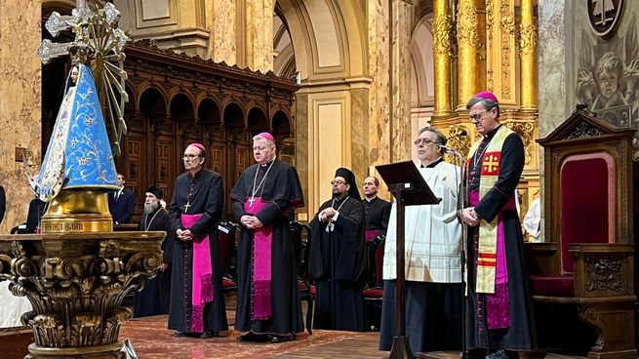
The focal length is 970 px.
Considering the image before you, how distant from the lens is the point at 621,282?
20.4 feet

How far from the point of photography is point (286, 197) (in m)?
7.76

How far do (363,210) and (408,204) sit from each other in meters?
3.12

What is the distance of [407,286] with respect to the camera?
656cm

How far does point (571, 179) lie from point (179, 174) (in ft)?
23.5

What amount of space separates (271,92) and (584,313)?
923 centimetres

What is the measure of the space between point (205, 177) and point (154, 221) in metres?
2.48

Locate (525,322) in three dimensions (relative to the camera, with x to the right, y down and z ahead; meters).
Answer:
(1.27, 0.88, 5.98)

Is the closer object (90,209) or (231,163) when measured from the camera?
(90,209)

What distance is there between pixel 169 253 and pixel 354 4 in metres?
9.82

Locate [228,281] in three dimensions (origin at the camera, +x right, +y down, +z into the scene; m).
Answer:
(-0.88, 0.99, 9.46)

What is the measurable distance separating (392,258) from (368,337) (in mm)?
1738

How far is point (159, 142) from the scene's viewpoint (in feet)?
42.0

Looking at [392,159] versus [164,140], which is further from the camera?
[392,159]

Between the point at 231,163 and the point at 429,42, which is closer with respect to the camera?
the point at 231,163

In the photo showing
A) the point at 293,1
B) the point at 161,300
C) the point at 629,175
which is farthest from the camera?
the point at 293,1

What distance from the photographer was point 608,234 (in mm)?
6566

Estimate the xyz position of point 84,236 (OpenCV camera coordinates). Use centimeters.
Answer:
(-87, 21, 361)

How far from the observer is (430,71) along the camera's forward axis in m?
28.5

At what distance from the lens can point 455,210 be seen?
21.7 ft

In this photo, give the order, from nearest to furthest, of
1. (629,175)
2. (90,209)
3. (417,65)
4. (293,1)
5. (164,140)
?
(90,209) → (629,175) → (164,140) → (293,1) → (417,65)

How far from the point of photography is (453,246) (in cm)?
654

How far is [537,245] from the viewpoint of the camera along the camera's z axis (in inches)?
273
